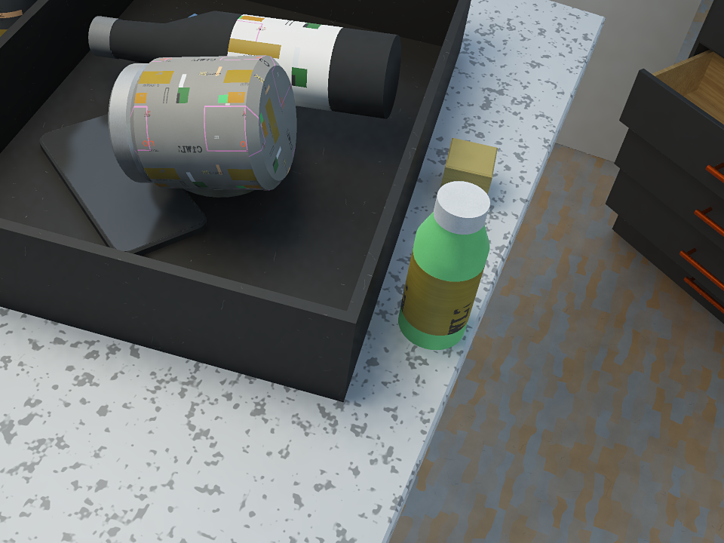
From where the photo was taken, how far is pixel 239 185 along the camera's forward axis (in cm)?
53.9

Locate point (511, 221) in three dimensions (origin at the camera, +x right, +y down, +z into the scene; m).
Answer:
(0.110, -0.037, 0.644)

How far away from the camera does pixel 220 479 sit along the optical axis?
1.574 ft

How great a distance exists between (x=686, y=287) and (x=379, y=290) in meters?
1.50

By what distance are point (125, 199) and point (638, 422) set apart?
132.8 centimetres

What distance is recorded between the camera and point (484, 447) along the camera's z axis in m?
1.61

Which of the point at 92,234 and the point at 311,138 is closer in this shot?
the point at 92,234

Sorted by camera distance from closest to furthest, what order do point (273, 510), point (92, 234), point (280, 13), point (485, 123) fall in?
point (273, 510) → point (92, 234) → point (485, 123) → point (280, 13)

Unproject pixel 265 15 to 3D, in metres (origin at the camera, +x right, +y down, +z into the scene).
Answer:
(-0.087, -0.231, 0.789)

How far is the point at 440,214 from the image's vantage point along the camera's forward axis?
487mm

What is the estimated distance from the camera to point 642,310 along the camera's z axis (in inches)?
74.01

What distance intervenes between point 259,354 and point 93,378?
0.10 m

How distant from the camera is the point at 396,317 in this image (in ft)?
1.87

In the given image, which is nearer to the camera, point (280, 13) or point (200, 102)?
point (200, 102)

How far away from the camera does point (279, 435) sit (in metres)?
0.50

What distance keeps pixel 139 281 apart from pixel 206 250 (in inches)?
4.10

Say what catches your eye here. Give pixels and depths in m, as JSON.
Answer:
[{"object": "phone", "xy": [117, 196], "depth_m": 0.603}, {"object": "bottle", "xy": [299, 47], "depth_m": 0.613}]

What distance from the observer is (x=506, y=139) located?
0.71 metres
